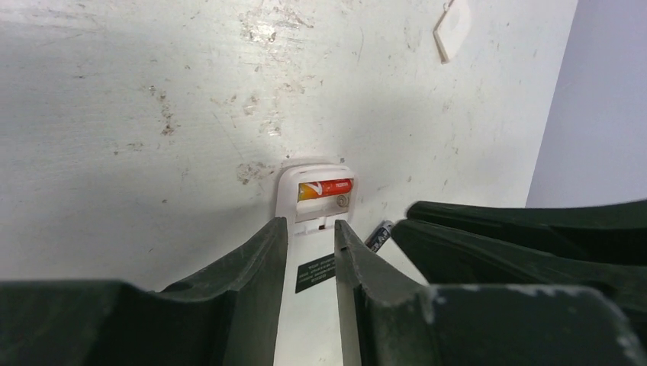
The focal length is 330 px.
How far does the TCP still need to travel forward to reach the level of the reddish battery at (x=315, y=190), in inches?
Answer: In the gripper's forward direction, the gap from the tips to the reddish battery at (x=315, y=190) measures 1.3 inches.
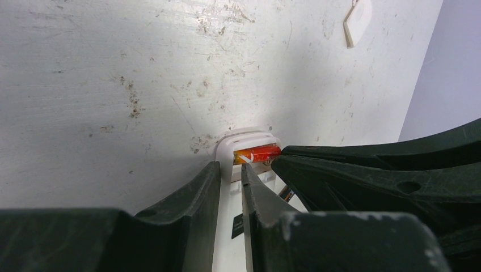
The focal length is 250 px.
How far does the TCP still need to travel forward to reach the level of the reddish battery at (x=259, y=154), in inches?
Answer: In the gripper's forward direction, the gap from the tips to the reddish battery at (x=259, y=154) measures 0.6 inches.
